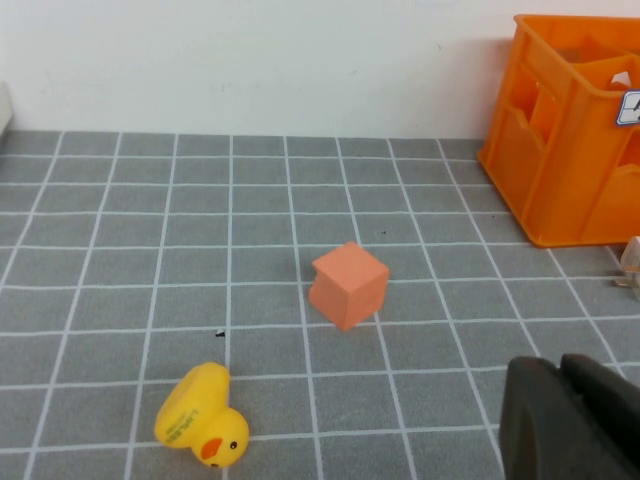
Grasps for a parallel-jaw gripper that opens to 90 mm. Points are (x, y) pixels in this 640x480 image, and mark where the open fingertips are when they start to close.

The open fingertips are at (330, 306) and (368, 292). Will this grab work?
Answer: No

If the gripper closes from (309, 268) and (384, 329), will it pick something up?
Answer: Yes

